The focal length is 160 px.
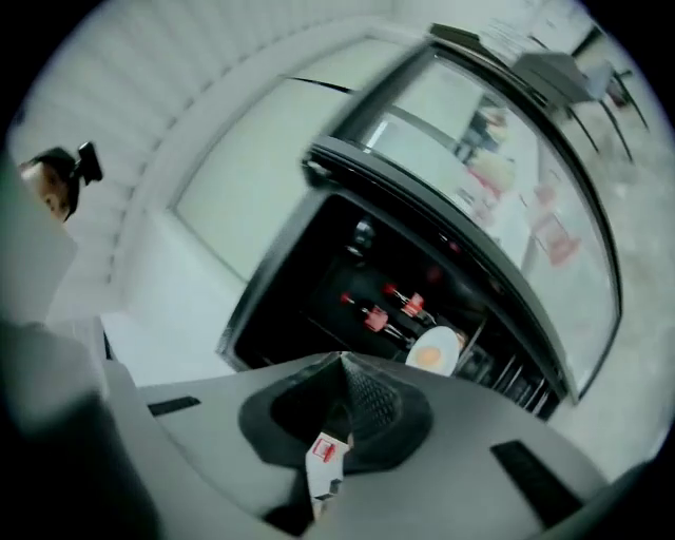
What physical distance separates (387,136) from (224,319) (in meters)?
1.573

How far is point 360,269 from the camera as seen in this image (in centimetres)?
41.2

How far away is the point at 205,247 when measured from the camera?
89.0cm

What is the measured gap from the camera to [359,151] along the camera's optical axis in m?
0.166

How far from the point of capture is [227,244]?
0.899m

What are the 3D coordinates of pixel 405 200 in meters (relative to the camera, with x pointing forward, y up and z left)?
(0.170, 0.084, -0.077)

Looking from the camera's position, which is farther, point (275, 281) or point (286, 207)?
point (286, 207)

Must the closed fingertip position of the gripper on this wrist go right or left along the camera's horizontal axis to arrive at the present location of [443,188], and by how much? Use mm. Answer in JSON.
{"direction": "right", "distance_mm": 706}

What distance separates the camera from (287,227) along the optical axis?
8.61 inches

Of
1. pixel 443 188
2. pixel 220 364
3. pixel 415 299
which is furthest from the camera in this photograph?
pixel 443 188

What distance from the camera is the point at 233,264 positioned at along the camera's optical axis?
34.99 inches

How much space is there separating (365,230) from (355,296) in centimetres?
21.9

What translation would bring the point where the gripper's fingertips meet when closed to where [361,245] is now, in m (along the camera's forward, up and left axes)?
(0.145, 0.097, -0.041)

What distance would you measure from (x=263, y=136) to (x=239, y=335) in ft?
4.692

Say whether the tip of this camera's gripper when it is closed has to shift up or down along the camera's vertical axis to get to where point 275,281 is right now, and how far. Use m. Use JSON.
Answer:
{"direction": "up", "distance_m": 0.040}

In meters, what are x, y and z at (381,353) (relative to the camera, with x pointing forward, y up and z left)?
(0.442, -0.245, -0.124)

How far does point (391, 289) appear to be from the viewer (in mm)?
379

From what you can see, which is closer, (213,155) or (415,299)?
(415,299)

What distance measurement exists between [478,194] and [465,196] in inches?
3.40

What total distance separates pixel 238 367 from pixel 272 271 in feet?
0.589

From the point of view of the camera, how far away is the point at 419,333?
37.6cm

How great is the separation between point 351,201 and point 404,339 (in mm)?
347

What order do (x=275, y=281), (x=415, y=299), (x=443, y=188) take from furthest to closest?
(x=443, y=188) > (x=415, y=299) > (x=275, y=281)

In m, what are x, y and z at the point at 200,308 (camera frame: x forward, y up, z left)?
(0.721, -0.203, 0.785)

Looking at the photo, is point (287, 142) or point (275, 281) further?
point (287, 142)

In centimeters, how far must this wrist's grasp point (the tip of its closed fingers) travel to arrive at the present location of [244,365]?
21.9

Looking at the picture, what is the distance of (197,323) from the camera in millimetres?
723
